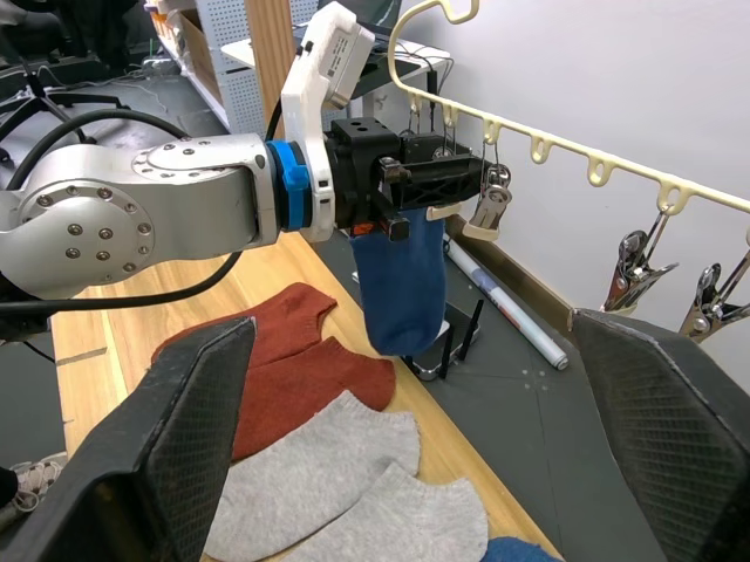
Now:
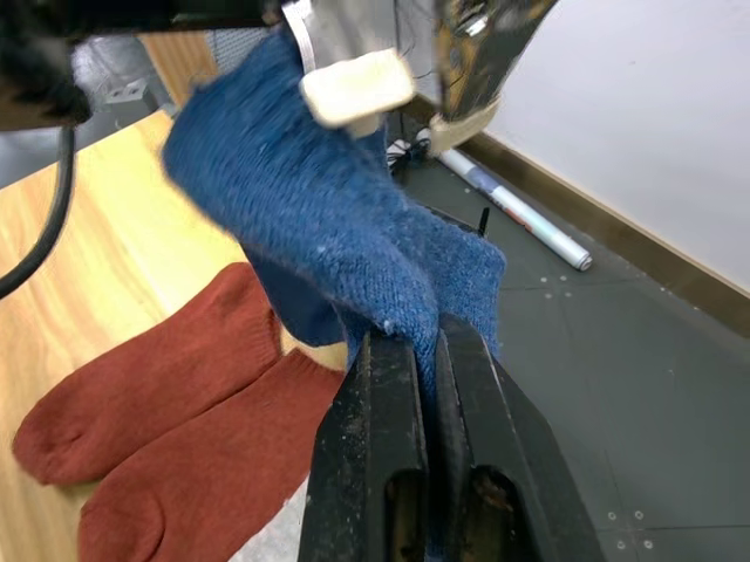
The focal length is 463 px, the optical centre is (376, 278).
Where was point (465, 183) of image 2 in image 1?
[469, 280]
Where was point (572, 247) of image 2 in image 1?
[552, 348]
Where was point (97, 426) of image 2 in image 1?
hidden
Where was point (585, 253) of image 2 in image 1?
[562, 354]
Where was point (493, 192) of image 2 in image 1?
[492, 291]
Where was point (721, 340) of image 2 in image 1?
hidden
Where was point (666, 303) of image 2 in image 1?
hidden
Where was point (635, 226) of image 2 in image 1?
hidden
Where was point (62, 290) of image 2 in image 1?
[181, 282]
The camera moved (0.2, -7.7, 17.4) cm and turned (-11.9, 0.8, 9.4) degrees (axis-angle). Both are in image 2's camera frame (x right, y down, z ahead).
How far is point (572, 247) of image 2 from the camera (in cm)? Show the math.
In image 1: (552, 348)
Lens distortion: small
Corrected for the turn = (552, 348) rotated by (11.9, -0.8, -9.4) degrees = (545, 223)
Disparity in x = 545 − 572 = -27 px
Pixels from centre = 545 − 376 = 169 px
Depth = (focal length × move right − pixels from centre × move ahead) / disparity = (463 × 0.2 − 169 × 17.4) / (-27) = (92.6 − 2940.6) / (-27) = -2848 / (-27) = 105.5 cm
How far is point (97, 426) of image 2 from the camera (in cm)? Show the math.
In image 1: hidden, so can't triangulate
Depth by eye ≈ 27.6 cm
